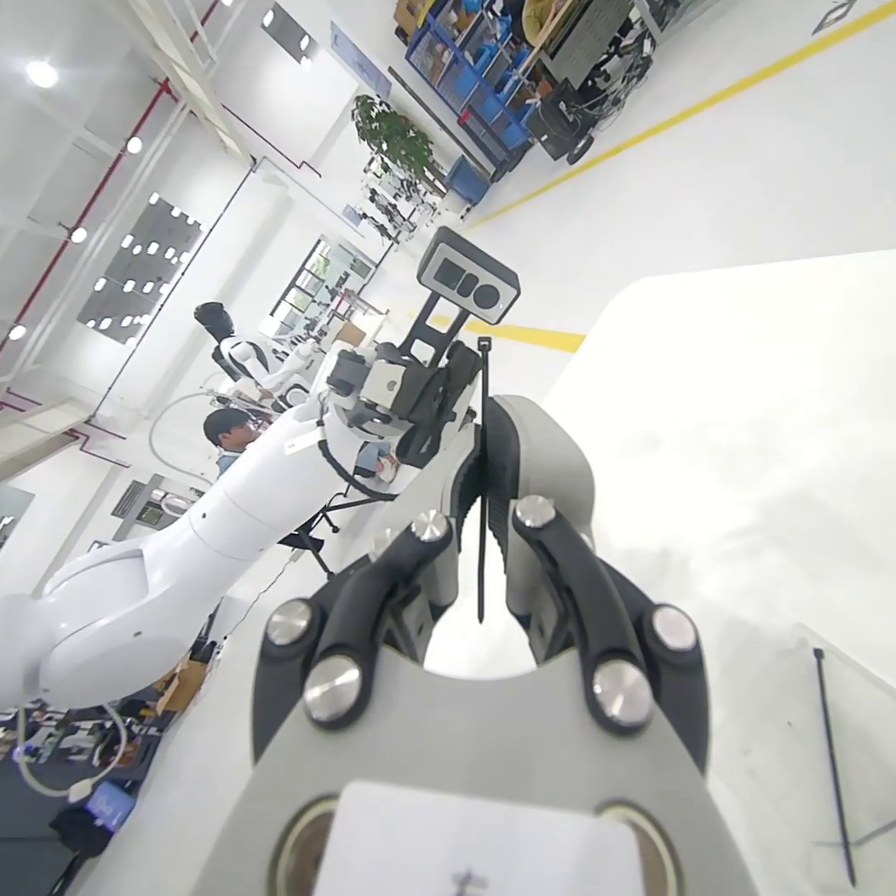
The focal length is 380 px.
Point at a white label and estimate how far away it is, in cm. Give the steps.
Pixel: (398, 841)
Endpoints: (329, 840), (635, 840)
Apparent size = 635 - 329 = 306 px
Physical size ≈ 3.6 cm
Distance from the camera = focal length * physical size / apparent size = 380 * 3.6 / 306 = 4.5 cm
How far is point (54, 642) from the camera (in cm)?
31.7
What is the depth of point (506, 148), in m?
4.489
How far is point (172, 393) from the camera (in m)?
5.853
